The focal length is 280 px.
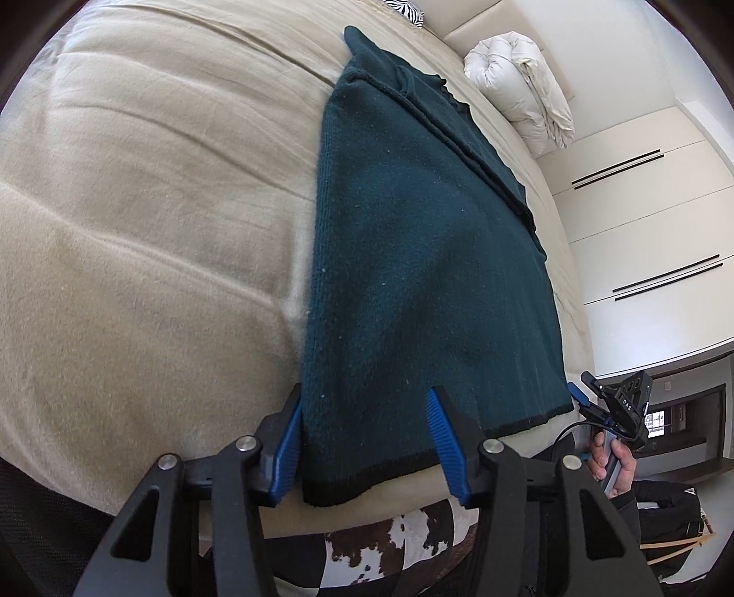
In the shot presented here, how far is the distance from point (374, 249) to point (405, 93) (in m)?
0.254

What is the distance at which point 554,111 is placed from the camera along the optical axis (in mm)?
893

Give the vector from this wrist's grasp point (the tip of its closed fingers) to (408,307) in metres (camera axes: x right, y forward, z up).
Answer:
(0.024, 0.029, 0.040)

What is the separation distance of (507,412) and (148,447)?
253 mm

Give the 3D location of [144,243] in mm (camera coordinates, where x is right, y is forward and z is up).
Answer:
(-85, 79, 28)

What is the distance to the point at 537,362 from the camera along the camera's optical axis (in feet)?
0.989

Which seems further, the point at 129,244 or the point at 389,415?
the point at 389,415

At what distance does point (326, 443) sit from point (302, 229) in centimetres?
9.8

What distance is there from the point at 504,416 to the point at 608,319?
189.1 cm

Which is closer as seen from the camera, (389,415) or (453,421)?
(453,421)

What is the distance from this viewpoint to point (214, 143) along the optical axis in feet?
0.339

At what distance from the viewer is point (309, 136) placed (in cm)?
14.8

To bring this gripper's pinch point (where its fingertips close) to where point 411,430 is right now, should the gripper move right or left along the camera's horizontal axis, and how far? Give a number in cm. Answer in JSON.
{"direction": "right", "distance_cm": 2.4}

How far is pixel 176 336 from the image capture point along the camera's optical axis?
0.269 feet

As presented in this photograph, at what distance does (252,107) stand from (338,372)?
156 millimetres

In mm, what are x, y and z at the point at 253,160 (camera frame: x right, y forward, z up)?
(-57, 117, 78)

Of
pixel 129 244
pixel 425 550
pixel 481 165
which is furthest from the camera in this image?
pixel 481 165

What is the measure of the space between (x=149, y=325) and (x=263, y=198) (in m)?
0.078

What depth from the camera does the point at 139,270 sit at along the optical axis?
0.075 m

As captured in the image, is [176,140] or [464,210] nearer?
[176,140]

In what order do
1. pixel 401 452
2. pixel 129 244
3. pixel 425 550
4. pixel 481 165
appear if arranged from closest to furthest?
pixel 129 244 < pixel 401 452 < pixel 425 550 < pixel 481 165

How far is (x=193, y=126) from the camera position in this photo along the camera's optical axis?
0.312 ft

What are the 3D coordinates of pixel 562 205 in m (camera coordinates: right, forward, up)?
(1.613, 1.780, 0.921)

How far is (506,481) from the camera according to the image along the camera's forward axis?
0.185 ft

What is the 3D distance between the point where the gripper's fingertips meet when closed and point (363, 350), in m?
0.019

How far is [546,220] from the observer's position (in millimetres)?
708

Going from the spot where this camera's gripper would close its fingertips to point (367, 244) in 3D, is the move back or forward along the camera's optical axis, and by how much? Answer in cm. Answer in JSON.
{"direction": "forward", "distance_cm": 2.4}
